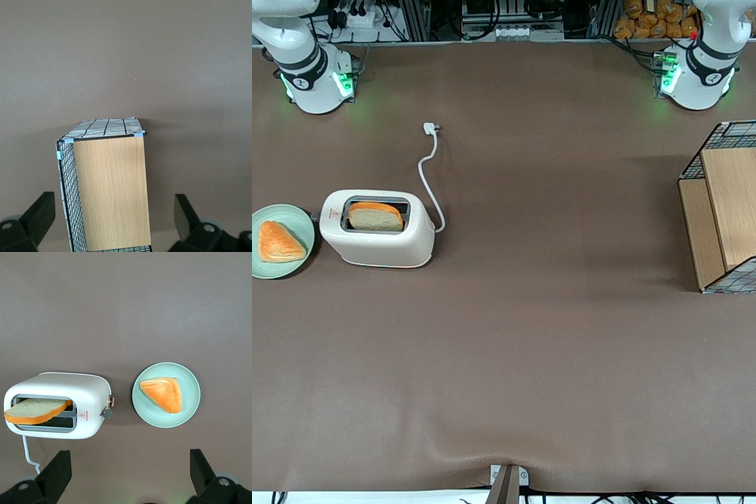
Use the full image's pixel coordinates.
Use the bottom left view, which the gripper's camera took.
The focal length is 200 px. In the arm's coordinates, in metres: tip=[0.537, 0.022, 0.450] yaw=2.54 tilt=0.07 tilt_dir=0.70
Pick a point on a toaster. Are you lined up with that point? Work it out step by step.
Toaster: pixel (88, 391)
Where the gripper would land: (145, 367)
Error right in the picture ~ -0.129 m
Error up in the picture ~ -0.034 m
Picture right, in the arm's axes = (cos(yaw), sin(yaw)) = (cos(2.54), sin(2.54)) = (-0.824, 0.566)
Picture up, in the arm's axes = (-sin(yaw), cos(yaw)) = (-0.566, -0.824)
Move = error right * picture right + error up * picture up = -0.129 * (-0.824, 0.566) + (-0.034) * (-0.566, -0.824) = (0.126, -0.045) m
Goal = tip + move = (0.537, 0.022) + (0.126, -0.045) = (0.663, -0.023) m
Distance to move = sqrt(0.126**2 + (-0.045)**2) = 0.134 m
Lined up (within 0.02 m)? 0.134 >= 0.02, so no
